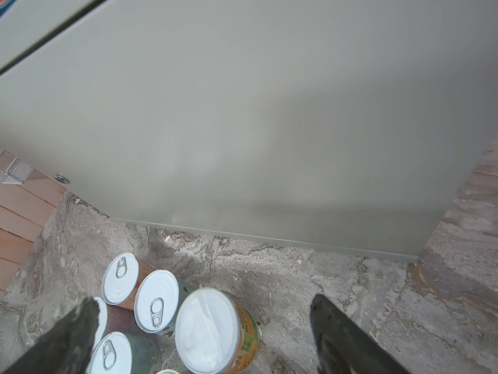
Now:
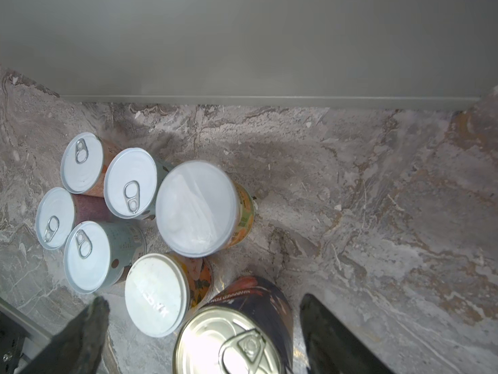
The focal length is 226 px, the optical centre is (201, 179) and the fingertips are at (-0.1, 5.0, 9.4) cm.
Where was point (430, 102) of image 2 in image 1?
[385, 255]
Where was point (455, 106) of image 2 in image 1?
[405, 259]
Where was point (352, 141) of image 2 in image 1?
[334, 280]
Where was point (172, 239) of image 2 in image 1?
[186, 355]
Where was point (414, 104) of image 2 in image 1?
[375, 254]
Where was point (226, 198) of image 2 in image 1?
[230, 322]
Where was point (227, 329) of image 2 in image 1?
out of view
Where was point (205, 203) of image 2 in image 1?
[214, 325]
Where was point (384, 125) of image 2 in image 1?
[357, 269]
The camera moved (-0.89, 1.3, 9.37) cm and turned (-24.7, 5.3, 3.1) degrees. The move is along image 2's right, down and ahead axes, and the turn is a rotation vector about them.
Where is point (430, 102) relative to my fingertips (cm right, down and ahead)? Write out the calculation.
In image 1: (385, 255)
Lens distortion: small
Without the rotation = (385, 255) rotated by (24.7, -5.3, -3.1) degrees = (348, 145)
Parallax in x = 348 − 430 = -82 px
Pixels from centre = 348 − 201 = 147 px
Depth = (focal length × move right − pixels from centre × move ahead) / parallax = (226 × (-0.89) − 147 × 9.37) / (-82) = (-201.14 − 1377.39) / (-82) = -1578.53 / (-82) = 19.3 cm
Right of the camera ≈ 19.7 cm
Down from the camera ≈ -6.1 cm
From the fingertips = (right, down, depth) − fingertips = (19.7, -6.1, 19.3) − (-0.1, 5.0, 9.4) = (19.8, -11.1, 9.9) cm
Is that point where the fingertips would close? no
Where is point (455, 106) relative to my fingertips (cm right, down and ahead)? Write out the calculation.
In image 1: (405, 259)
Lens distortion: small
Without the rotation = (405, 259) rotated by (24.7, -5.3, -3.1) degrees = (364, 147)
Parallax in x = 364 − 455 = -91 px
Pixels from centre = 364 − 201 = 163 px
Depth = (focal length × move right − pixels from centre × move ahead) / parallax = (226 × (-0.89) − 163 × 9.37) / (-91) = (-201.14 − 1527.31) / (-91) = -1728.45 / (-91) = 19.0 cm
Right of the camera ≈ 21.5 cm
Down from the camera ≈ -5.8 cm
From the fingertips = (right, down, depth) − fingertips = (21.5, -5.8, 19.0) − (-0.1, 5.0, 9.4) = (21.6, -10.8, 9.6) cm
Is that point where the fingertips would close? no
